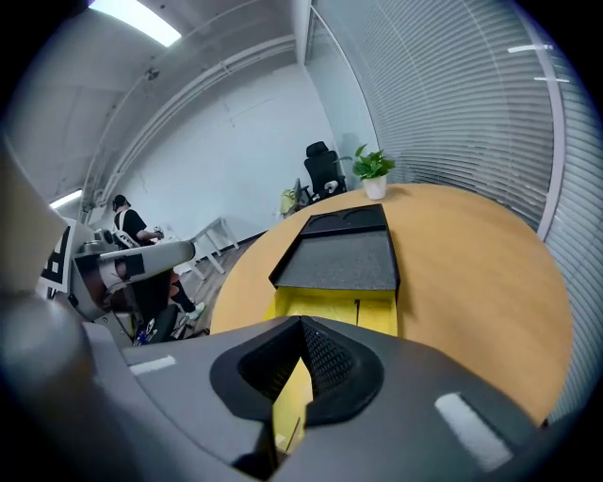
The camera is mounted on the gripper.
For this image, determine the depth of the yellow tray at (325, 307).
about 0.24 metres
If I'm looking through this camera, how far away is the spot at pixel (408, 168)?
about 0.72 metres
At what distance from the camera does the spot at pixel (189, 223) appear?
about 2.59 metres
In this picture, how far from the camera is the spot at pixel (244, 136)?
about 1.88 metres
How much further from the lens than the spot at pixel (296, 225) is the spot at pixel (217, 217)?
about 1.82 metres
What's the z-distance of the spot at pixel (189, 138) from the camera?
about 1.78 metres
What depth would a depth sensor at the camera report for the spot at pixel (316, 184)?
about 2.16 metres
